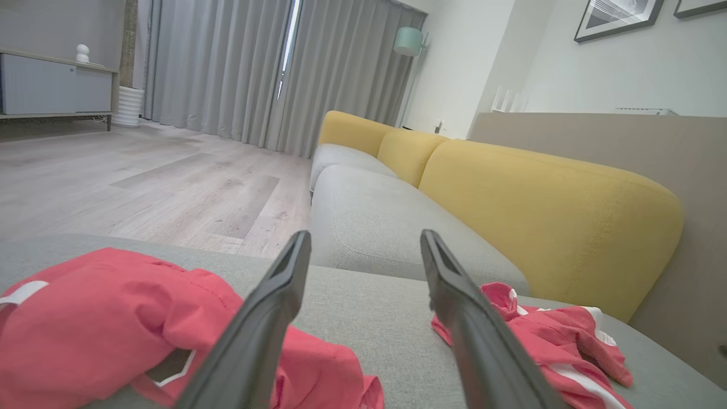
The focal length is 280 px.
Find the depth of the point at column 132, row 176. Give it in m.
About 1.502 metres.

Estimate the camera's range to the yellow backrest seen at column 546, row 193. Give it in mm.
About 816 millimetres.

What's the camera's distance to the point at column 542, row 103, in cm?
About 164.3 centimetres.

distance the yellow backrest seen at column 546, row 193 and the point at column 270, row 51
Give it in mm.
About 3392 millimetres.

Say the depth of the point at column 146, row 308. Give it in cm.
About 16.3 centimetres.

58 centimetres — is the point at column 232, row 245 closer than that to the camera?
Nope.

